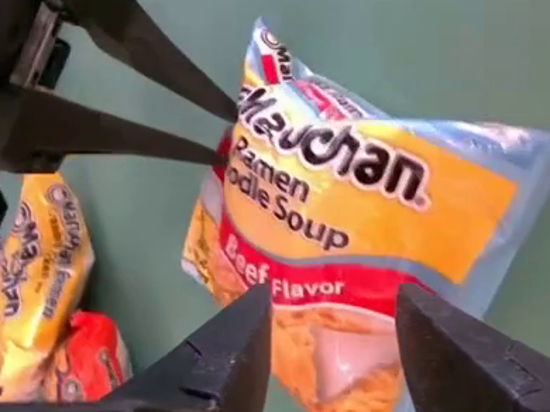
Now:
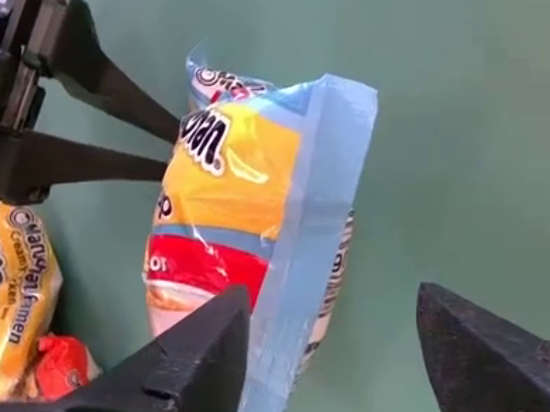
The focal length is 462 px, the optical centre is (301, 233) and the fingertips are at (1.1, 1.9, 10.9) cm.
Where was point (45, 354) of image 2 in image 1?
[77, 330]
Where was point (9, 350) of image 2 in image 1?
[42, 324]
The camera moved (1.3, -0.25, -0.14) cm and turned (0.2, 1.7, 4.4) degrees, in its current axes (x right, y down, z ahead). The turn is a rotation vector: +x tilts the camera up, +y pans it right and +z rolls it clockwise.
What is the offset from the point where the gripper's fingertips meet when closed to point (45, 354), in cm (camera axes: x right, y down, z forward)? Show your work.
In image 1: (77, 330)
Lens distortion: small
With the camera's turn undone = (77, 330) rotated by (-0.2, -1.7, -4.4) degrees = (68, 351)
Shift in x = 68 - 45 = 23 px
Pixels from centre = 68 - 301 = -233 px
Depth = (focal length * move right - pixels from centre * move ahead) / shift = (462 * 1.3 - (-233) * (-0.14)) / 23 = (600.6 - 32.62) / 23 = 567.98 / 23 = 24.7 cm
Right of the camera ≈ -13.8 cm
Down from the camera ≈ 6.6 cm
Offset = (right, down, depth) - fingertips = (-13.8, 6.6, 24.7) - (1.1, 1.9, 10.9) = (-14.9, 4.7, 13.8) cm
Between the fingers? no
